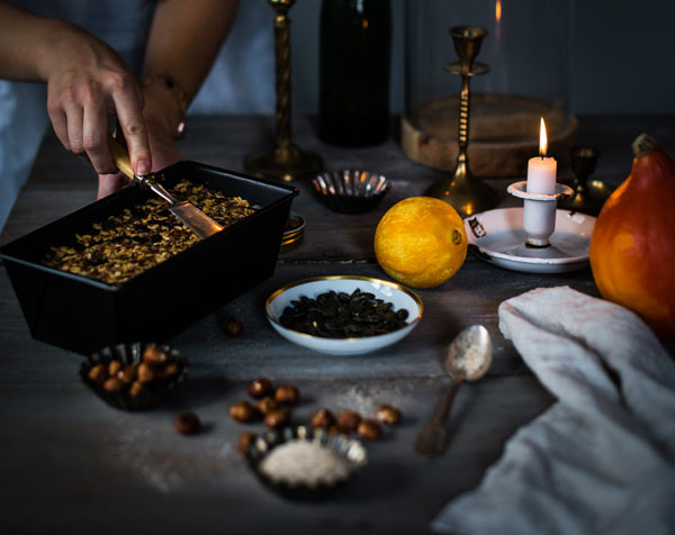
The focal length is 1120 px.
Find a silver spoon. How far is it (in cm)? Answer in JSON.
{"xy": [460, 370], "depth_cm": 83.2}
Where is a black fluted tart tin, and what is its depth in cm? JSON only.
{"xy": [307, 435], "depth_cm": 77.1}
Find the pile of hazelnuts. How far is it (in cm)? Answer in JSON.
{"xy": [322, 418], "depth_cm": 77.5}
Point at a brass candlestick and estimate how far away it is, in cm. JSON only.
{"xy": [462, 177], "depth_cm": 112.6}
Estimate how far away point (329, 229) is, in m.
1.105
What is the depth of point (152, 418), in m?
0.790
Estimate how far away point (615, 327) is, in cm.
82.0
